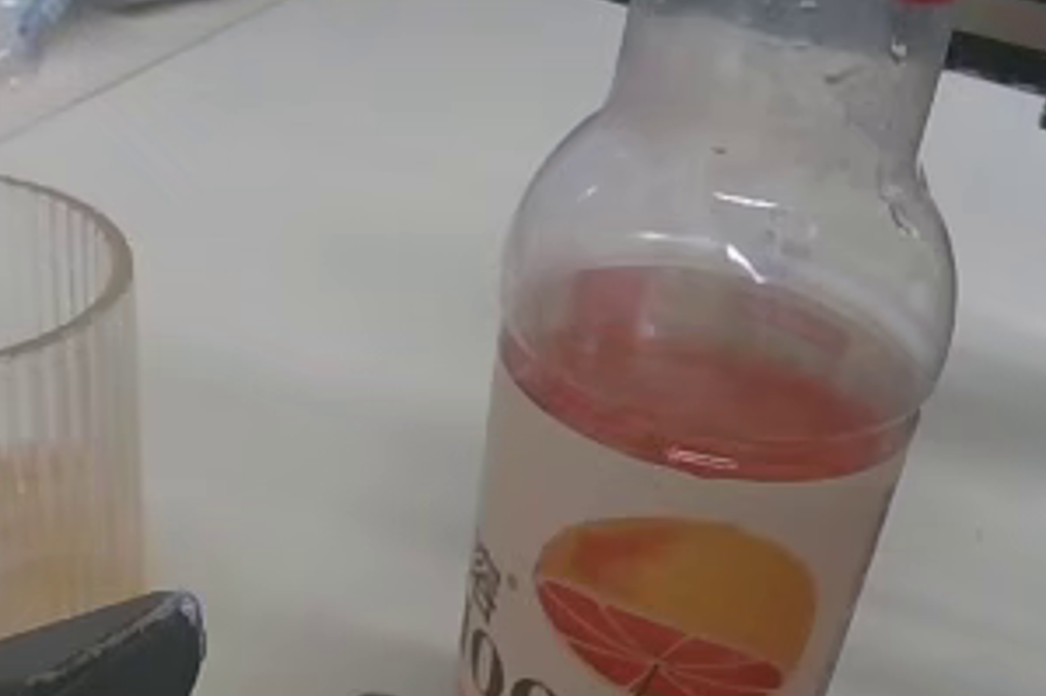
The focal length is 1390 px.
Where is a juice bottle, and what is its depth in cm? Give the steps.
Pixel: (725, 257)
Opposite edges: (506, 271), (946, 337)
Size in the image = √((946 − 506)² + (337 − 271)²) = 445 px
Physical size ≈ 5.9 cm
Depth = focal length × physical size / size in the image = 1390 × 5.9 / 445 = 18.4 cm
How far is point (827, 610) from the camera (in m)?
0.199
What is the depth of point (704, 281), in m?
0.177
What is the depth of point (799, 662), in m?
0.202
